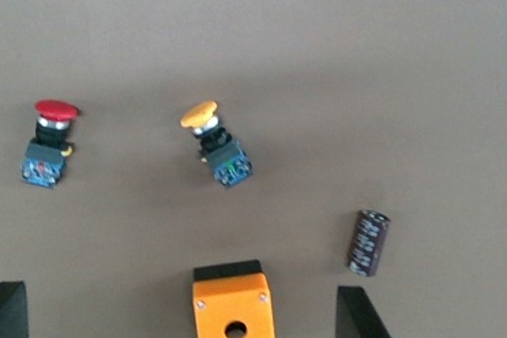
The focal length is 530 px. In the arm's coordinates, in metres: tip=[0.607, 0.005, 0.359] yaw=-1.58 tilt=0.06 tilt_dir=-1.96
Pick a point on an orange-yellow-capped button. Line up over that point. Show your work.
Orange-yellow-capped button: pixel (201, 112)
Spot straight below the gripper: (188, 121)
Offset right in the picture ~ 0.012 m
Offset up in the picture ~ 0.009 m
Picture right, in the arm's axes = (cos(yaw), sin(yaw)) = (cos(-1.58), sin(-1.58)) = (-0.009, -1.000)
Picture up, in the arm's axes = (-sin(yaw), cos(yaw)) = (1.000, -0.009)
Move = offset right * picture right + offset up * picture up = 0.012 * (-0.009, -1.000) + 0.009 * (1.000, -0.009) = (0.009, -0.012) m
Target = tip + move = (0.607, 0.005) + (0.009, -0.012) = (0.616, -0.007) m
Length of the move = sqrt(0.009**2 + (-0.012)**2) = 0.015 m
Lined up before the move (within 0.02 m)? 0.015 < 0.02, so yes
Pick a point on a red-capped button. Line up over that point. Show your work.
Red-capped button: pixel (56, 111)
Spot straight below the gripper: (188, 121)
Offset right in the picture ~ -0.122 m
Offset up in the picture ~ 0.013 m
Picture right, in the arm's axes = (cos(yaw), sin(yaw)) = (cos(-1.58), sin(-1.58)) = (-0.009, -1.000)
Picture up, in the arm's axes = (-sin(yaw), cos(yaw)) = (1.000, -0.009)
Move = offset right * picture right + offset up * picture up = -0.122 * (-0.009, -1.000) + 0.013 * (1.000, -0.009) = (0.014, 0.122) m
Target = tip + move = (0.607, 0.005) + (0.014, 0.122) = (0.621, 0.127) m
Length of the move = sqrt(0.014**2 + 0.122**2) = 0.123 m
Lined up before the move (within 0.02 m)? 0.123 >= 0.02, so no
